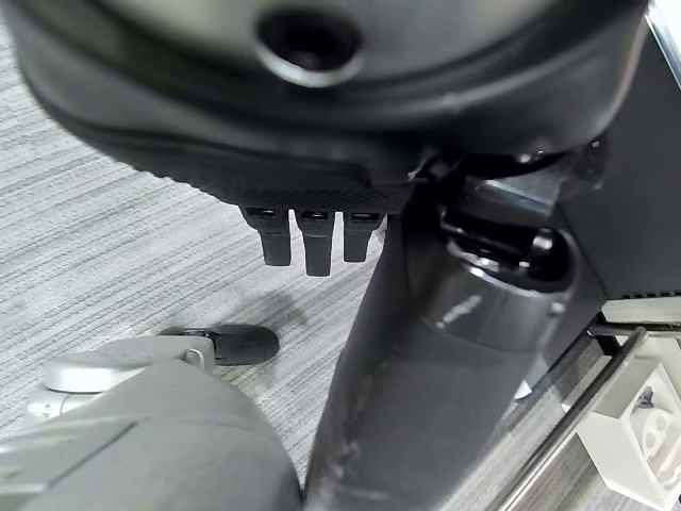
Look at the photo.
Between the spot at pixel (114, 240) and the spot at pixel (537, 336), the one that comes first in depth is the spot at pixel (537, 336).
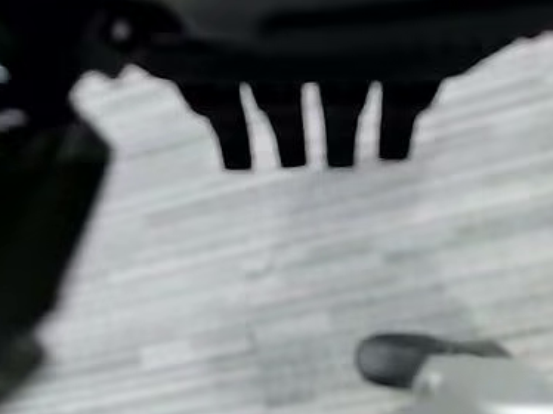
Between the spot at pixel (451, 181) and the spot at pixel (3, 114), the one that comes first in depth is the spot at pixel (3, 114).
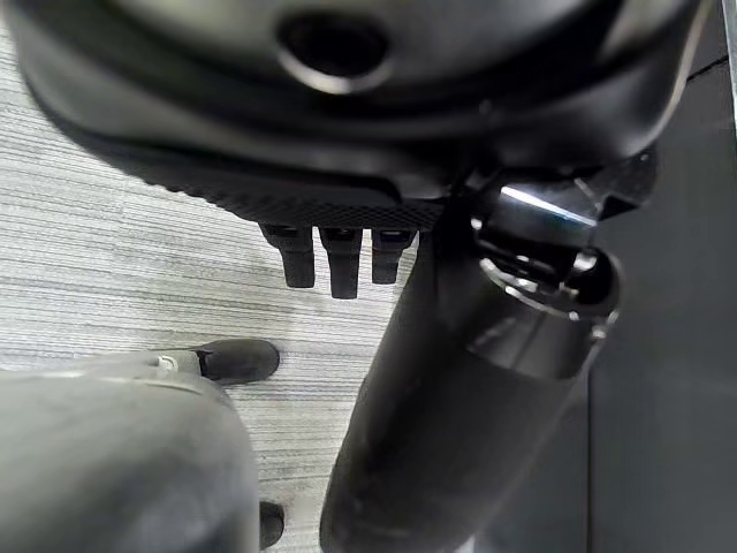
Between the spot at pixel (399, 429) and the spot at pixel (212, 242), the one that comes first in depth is the spot at pixel (399, 429).
